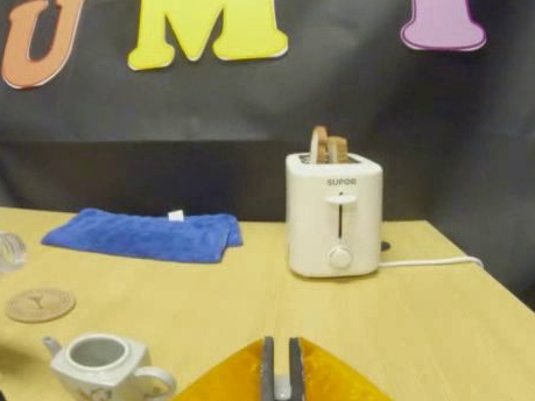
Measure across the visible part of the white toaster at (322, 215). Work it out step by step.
Actual size ≈ 12.3 cm
Edges: (287, 215), (380, 215)
Size in the image = 380 − 287 = 93 px
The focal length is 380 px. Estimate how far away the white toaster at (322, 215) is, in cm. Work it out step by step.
Depth = focal length × actual size ÷ size in the image = 380 × 12.3 ÷ 93 = 50.3 cm
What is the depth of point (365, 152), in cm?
72.3
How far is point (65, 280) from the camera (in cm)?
47.6
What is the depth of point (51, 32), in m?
0.82
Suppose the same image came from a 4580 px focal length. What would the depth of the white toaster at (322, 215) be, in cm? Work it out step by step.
Depth = focal length × actual size ÷ size in the image = 4580 × 12.3 ÷ 93 = 605.7 cm
